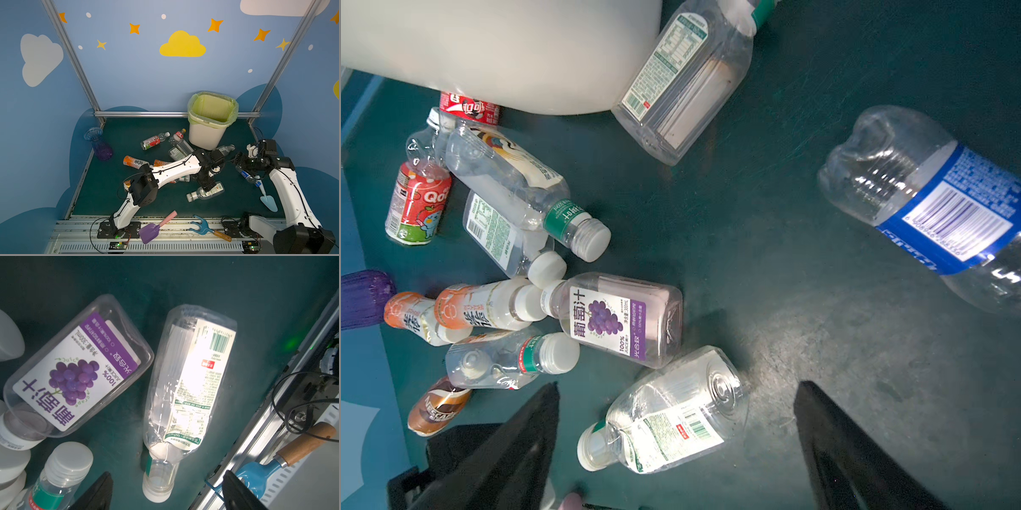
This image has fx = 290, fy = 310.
For alignment with the blue-label bottle at pixel x=951, y=211, how should the TCP move sideways and vertically in the tool frame? Give it in meters. Return JSON. Positive means right and down.
=> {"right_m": 0.138, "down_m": -0.034}
The blue-label bottle at pixel x=951, y=211: how far in front of the fingers, along the direction the hand points? Give it in meters. Return JSON.
=> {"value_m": 0.066}
